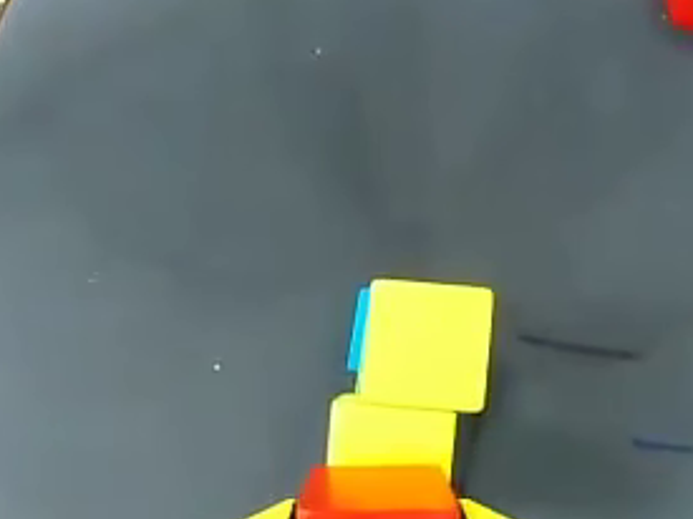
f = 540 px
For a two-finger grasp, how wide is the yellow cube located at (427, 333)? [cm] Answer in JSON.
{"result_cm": 2.9}
